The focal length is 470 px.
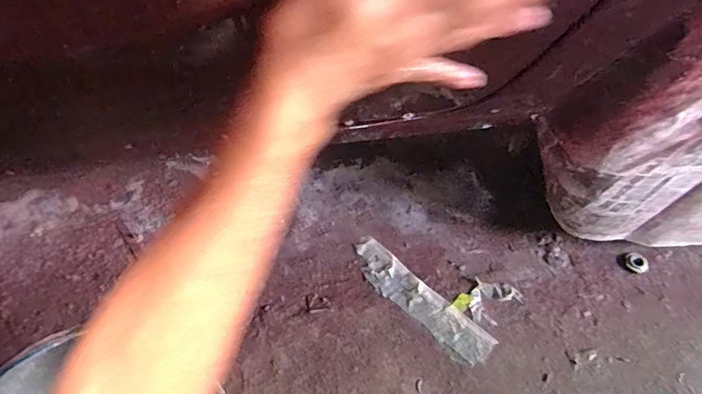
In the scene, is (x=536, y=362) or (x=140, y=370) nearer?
(x=140, y=370)

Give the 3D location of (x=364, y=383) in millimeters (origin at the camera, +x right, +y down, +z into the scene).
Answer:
(18, 253, 634)

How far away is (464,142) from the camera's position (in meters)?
0.826

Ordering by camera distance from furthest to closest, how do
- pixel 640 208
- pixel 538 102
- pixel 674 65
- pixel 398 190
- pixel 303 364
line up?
pixel 398 190
pixel 303 364
pixel 640 208
pixel 538 102
pixel 674 65

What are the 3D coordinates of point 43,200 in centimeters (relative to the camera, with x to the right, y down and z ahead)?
(-55.4, 0.6, 84.2)

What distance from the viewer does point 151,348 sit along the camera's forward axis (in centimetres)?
25.1

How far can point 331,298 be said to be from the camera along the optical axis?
2.340ft

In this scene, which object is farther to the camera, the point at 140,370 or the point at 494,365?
the point at 494,365

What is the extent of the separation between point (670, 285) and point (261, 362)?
0.593 m

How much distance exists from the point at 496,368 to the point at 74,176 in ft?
2.574

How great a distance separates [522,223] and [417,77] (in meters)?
0.470

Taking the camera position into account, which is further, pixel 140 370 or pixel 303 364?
pixel 303 364

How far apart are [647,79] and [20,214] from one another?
95.5cm

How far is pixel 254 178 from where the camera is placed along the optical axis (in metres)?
0.281

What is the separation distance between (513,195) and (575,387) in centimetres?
30.3

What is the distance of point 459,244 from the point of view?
75.0 centimetres

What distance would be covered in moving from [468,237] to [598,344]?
0.763 ft

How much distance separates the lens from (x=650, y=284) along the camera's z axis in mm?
675

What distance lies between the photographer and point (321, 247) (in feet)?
2.522

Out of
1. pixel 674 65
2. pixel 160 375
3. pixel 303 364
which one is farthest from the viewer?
pixel 303 364

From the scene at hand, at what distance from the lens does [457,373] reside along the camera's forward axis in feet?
2.070

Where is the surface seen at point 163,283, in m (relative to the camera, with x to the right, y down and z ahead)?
(-0.105, 0.048, 0.262)

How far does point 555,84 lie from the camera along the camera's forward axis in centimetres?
43.5
